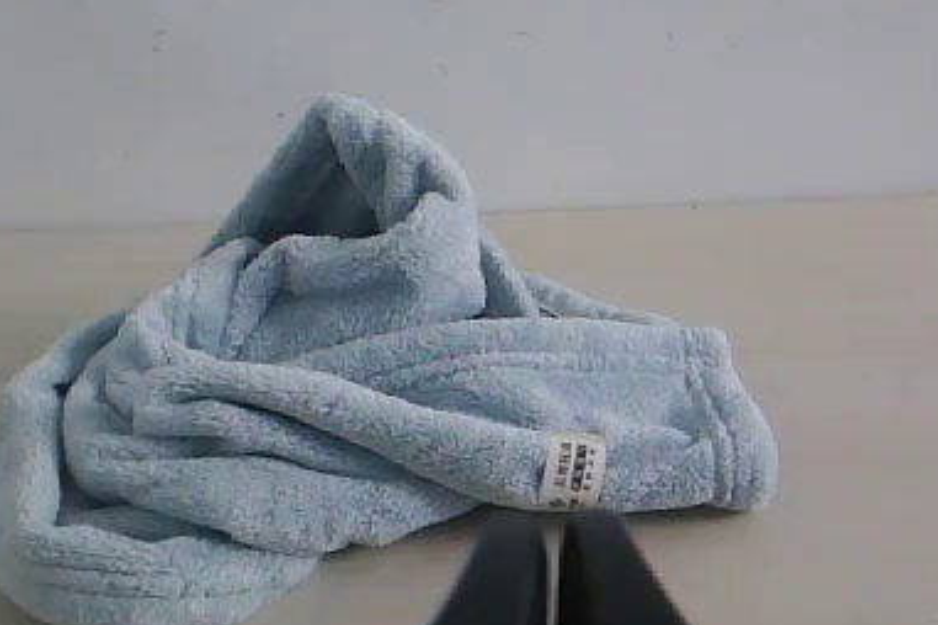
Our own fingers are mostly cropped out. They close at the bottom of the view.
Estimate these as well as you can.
you're the gripper. is the light-blue fluffy towel at (350, 377) less than 0.17m from your fingertips?

no

Robot, how far are your fingertips from the small white label at (574, 468)? [meters]

0.291m

